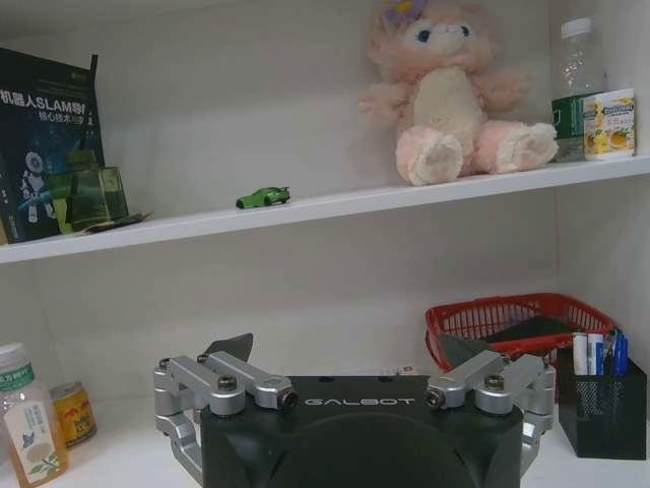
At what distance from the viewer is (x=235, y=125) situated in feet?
2.239

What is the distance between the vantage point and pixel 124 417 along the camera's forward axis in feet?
2.368

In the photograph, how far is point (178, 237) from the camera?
47.8 centimetres

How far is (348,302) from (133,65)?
1.813ft

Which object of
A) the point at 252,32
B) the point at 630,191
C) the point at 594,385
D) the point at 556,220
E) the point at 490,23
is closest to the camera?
the point at 594,385

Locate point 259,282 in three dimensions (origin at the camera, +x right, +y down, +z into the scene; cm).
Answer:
(-12.3, 6.0, 73.5)

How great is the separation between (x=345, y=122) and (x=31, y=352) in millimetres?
698

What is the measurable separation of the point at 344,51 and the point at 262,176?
0.811 feet

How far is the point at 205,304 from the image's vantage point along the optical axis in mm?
747

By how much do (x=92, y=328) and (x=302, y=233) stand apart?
44.9 centimetres

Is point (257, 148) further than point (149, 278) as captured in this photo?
No

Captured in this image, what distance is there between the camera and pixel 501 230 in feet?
2.304

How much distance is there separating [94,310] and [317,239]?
449mm

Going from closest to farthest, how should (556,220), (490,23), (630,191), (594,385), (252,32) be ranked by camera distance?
(594,385)
(630,191)
(490,23)
(252,32)
(556,220)

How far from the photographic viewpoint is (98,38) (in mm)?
661

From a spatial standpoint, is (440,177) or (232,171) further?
(232,171)

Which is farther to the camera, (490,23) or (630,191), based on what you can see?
(490,23)

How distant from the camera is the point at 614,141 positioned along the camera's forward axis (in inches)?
19.02

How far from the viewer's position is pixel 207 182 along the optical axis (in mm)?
703

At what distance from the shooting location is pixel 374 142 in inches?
26.76

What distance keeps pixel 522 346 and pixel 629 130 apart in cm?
29.9

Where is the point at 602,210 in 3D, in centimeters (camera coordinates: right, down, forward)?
(39.6, -5.5, 56.8)

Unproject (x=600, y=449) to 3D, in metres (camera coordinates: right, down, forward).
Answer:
(0.330, 0.241, 0.476)
